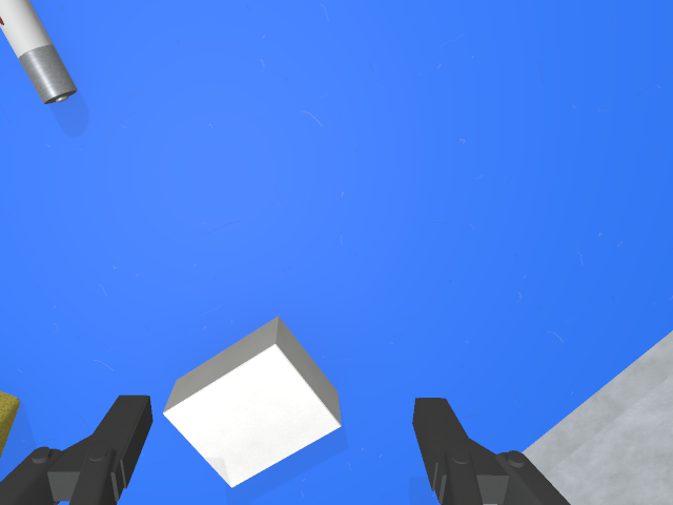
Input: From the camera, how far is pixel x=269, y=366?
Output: 8.8 in.
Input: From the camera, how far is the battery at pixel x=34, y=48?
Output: 7.4 in.
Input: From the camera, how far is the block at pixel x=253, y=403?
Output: 9.0 in.
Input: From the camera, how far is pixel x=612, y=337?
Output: 10.2 in.
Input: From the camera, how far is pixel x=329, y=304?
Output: 9.7 in.
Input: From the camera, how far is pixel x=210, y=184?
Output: 8.8 in.
